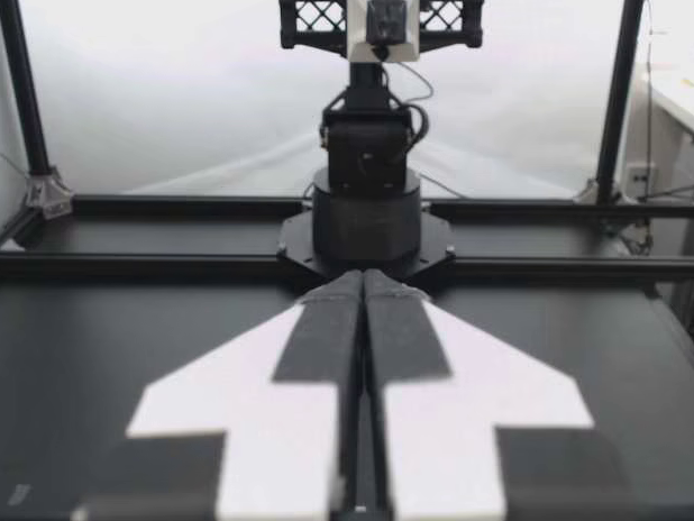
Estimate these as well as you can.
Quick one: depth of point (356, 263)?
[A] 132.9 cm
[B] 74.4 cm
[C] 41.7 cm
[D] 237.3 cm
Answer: B
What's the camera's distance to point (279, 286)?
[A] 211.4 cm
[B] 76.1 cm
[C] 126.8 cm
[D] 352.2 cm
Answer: B
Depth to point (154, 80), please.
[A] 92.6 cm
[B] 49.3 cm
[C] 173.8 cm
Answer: A
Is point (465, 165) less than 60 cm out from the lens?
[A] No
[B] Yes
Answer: A
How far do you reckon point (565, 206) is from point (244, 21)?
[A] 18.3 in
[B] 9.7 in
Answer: A
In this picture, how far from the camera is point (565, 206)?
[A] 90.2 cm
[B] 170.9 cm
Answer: A
